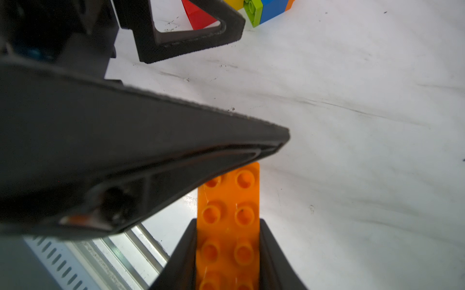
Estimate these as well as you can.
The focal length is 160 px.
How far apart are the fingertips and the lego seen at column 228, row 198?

Approximately 1.1 inches.

